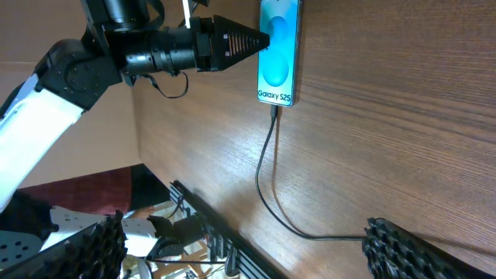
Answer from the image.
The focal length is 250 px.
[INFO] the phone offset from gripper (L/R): 4 centimetres right
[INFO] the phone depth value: 34 centimetres
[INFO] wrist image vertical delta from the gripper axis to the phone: 9 centimetres up
